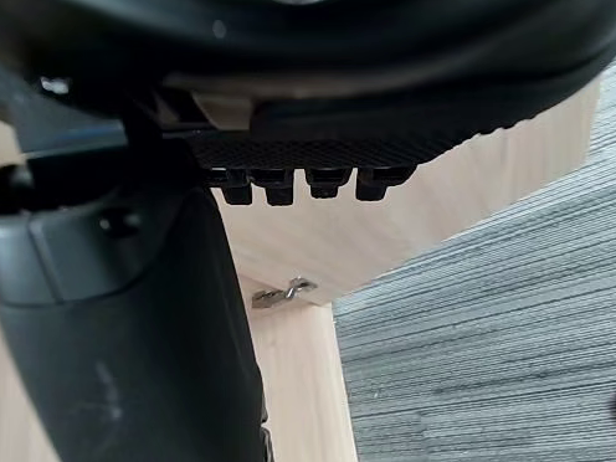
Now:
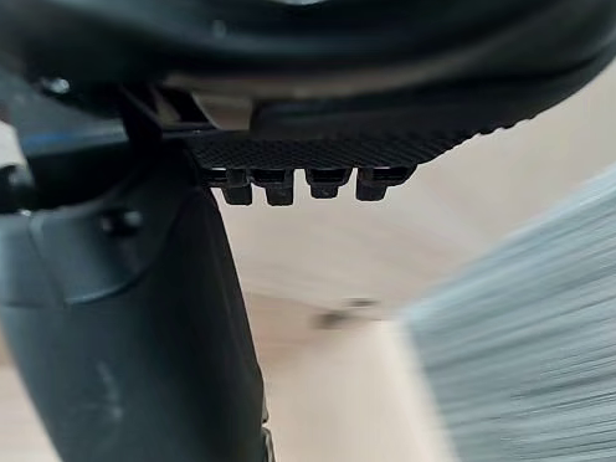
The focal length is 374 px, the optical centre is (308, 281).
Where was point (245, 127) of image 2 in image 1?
on the gripper
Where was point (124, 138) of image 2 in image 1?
on the gripper
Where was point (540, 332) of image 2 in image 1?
[464, 331]
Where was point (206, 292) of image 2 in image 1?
on the gripper
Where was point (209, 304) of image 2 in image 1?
on the gripper
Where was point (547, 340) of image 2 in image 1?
[468, 340]
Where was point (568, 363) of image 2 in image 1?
[484, 364]
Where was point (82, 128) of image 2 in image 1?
on the gripper
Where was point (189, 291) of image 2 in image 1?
on the gripper
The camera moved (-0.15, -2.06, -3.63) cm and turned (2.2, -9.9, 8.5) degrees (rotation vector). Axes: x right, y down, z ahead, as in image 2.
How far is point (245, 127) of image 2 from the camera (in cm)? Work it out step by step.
In image 1: it moves with the camera, so can't triangulate
Depth ≈ 5.7 cm
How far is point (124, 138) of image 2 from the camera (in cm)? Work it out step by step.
In image 1: it moves with the camera, so can't triangulate
Depth ≈ 4.8 cm
